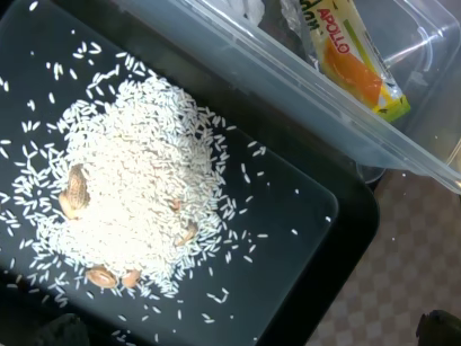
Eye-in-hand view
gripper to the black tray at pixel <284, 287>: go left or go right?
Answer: Right
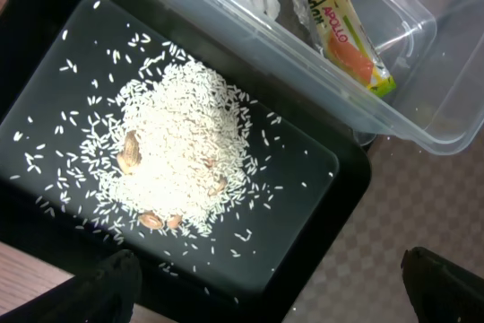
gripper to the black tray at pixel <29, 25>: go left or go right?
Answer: Left
